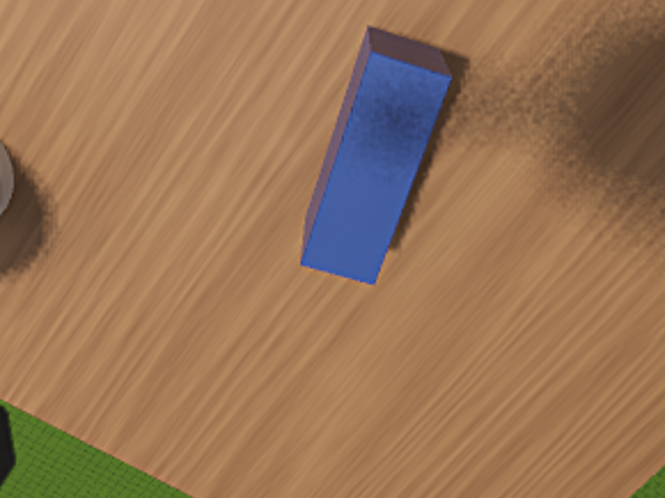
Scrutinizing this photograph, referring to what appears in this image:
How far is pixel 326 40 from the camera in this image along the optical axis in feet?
1.262

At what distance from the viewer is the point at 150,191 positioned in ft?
1.385

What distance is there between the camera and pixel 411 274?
44.2 cm

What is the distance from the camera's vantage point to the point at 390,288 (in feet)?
1.462

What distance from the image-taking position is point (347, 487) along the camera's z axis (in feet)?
1.673

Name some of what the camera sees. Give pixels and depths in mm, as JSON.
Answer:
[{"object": "block", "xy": [372, 154], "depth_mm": 352}]

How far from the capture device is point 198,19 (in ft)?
1.252

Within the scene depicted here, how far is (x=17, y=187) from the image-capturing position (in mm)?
422

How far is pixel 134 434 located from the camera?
0.493 metres
